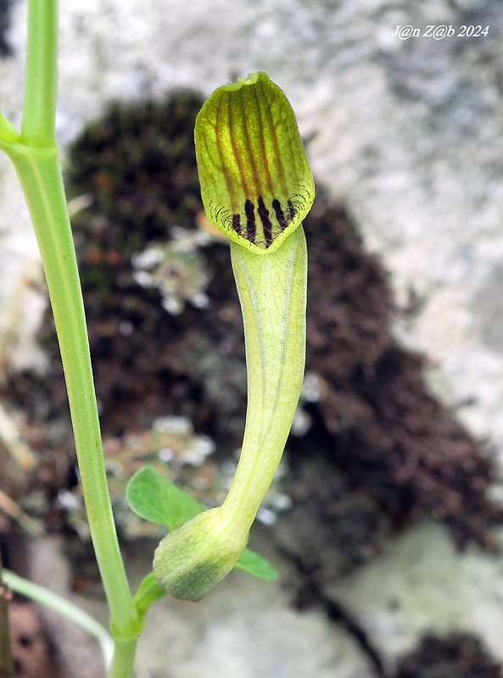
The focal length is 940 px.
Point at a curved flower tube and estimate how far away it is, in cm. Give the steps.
Position in the image: (268, 297)
Opposite edges: (204, 594), (268, 81)
Apparent size = √((268 - 204)² + (594 - 81)²) = 517 px
Actual size ≈ 4.0 cm
Distance from the camera = focal length × actual size / apparent size = 940 × 4.0 / 517 = 7.3 cm
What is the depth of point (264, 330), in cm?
7.2
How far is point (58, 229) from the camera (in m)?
0.07
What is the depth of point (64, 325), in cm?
6.7
